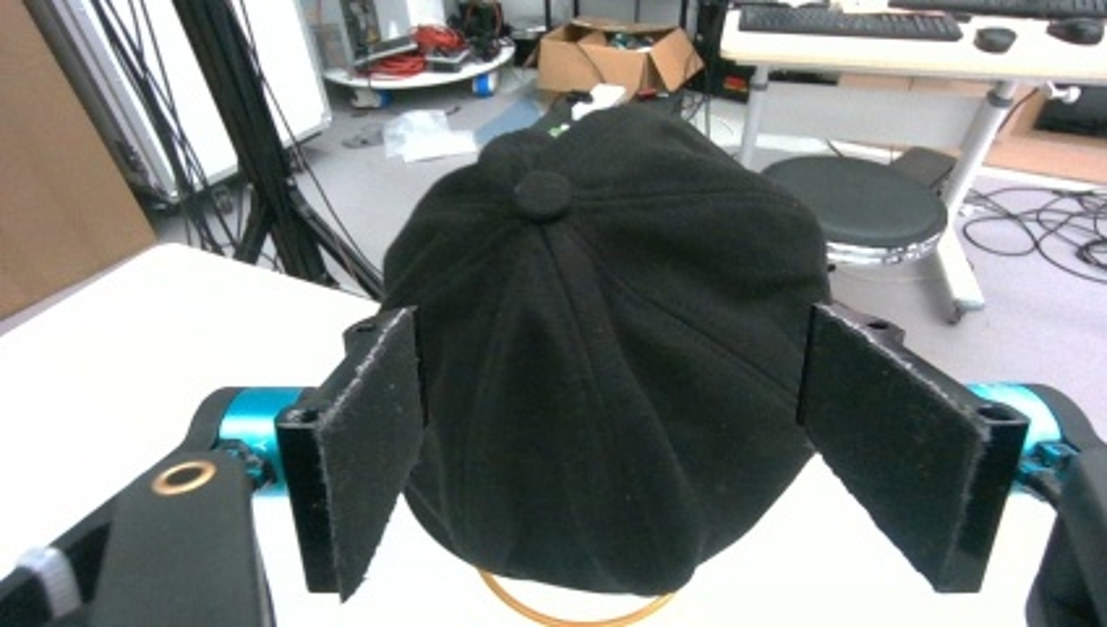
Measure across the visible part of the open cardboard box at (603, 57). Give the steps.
True size ≈ 73.8 cm
Opposite edges: (536, 55), (700, 60)
Size in pixels = sqrt((700 - 536)^2 + (60 - 55)^2) = 164 px
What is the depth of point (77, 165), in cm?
157.6
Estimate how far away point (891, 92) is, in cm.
149.1
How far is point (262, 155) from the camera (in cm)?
131.1
